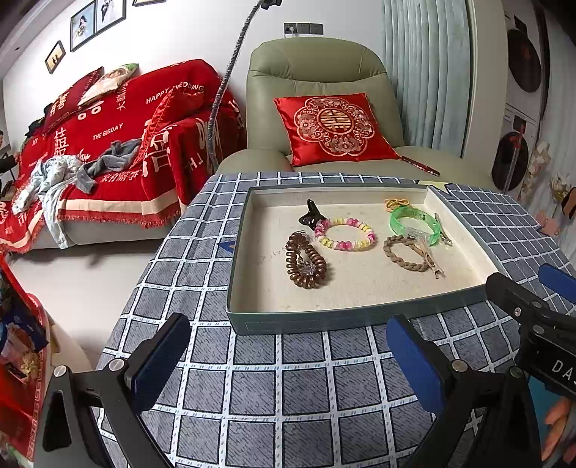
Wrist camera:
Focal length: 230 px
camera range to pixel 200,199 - 0.375 m
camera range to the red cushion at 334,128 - 0.794 m
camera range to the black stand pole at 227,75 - 0.575 m
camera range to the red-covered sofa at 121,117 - 1.112 m
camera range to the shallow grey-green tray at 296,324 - 0.173 m
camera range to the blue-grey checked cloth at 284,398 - 0.139 m
